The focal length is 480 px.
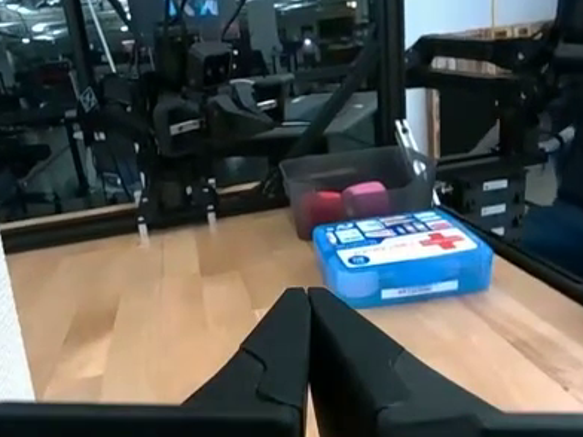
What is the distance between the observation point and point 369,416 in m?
0.06

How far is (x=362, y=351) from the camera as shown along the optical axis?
0.246 feet

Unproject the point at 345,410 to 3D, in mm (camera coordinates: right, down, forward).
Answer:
(8, 29, 73)

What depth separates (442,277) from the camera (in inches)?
16.81

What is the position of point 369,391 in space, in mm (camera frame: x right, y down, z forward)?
(10, 23, 64)

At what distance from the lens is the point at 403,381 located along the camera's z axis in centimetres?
6.6

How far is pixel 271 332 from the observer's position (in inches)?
3.20

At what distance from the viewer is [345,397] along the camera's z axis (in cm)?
7.3

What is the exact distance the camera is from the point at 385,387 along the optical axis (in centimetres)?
6.4

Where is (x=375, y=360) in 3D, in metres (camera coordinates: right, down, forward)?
(0.012, 0.021, 0.072)

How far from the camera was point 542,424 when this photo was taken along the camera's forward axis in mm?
37

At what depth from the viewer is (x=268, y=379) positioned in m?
0.07
